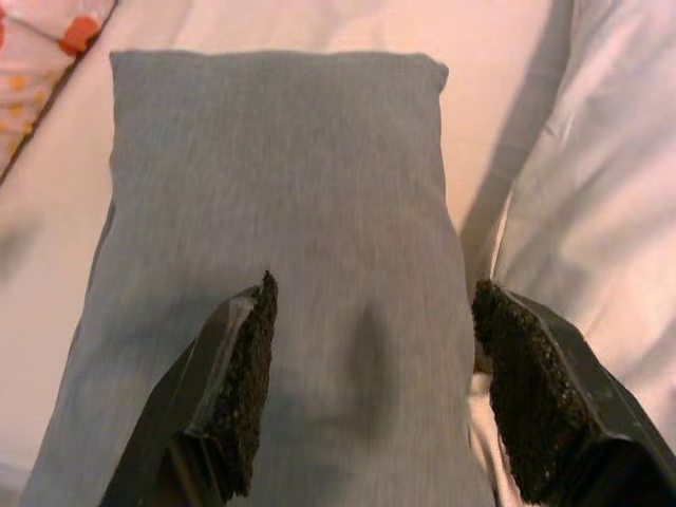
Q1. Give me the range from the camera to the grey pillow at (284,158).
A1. I'd estimate 23.9 cm.

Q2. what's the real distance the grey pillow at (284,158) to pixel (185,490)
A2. approx 19.2 cm

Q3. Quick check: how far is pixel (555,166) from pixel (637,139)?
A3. The distance is about 4.7 cm.

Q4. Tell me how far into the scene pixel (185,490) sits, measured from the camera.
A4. Its depth is about 6.8 cm.

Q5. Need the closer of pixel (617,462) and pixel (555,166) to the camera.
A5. Pixel (617,462), it seems.

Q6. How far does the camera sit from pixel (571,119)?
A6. Looks like 28.9 cm.

